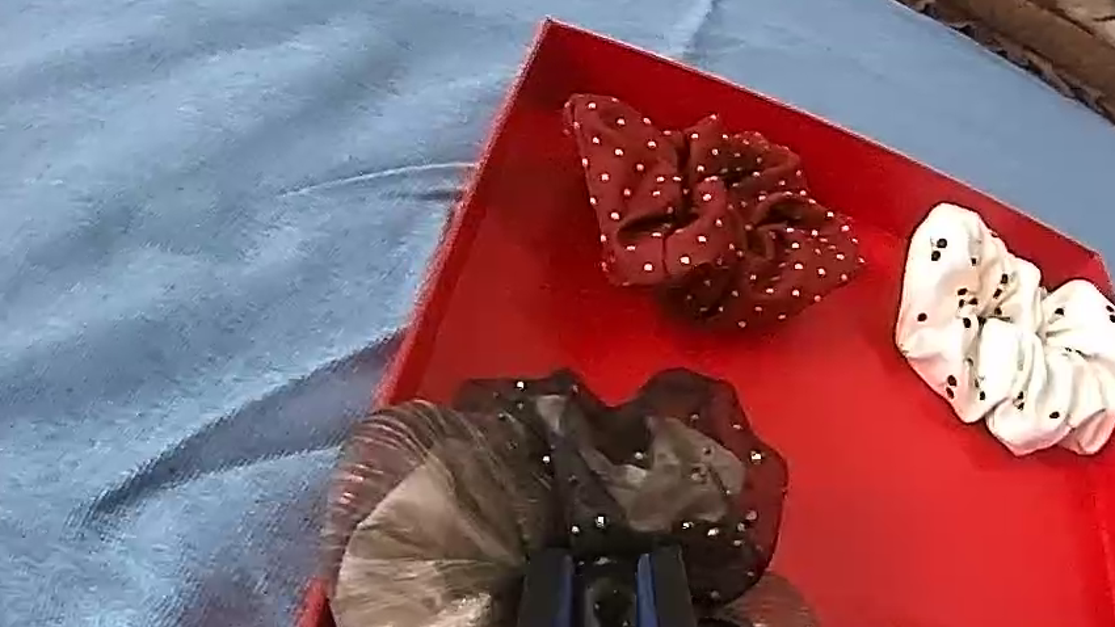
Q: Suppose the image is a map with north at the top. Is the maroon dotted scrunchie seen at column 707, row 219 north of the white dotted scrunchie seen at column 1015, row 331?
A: yes
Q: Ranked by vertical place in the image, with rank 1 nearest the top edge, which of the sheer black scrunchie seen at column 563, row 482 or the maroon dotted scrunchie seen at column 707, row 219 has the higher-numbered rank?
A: the sheer black scrunchie
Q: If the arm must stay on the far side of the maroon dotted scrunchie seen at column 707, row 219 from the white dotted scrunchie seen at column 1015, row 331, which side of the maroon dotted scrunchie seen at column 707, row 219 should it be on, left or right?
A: left
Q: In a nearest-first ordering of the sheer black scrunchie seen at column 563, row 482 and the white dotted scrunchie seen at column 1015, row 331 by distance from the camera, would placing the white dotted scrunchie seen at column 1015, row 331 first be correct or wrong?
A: wrong
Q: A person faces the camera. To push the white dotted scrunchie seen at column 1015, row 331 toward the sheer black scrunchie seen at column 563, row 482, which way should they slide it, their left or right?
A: right
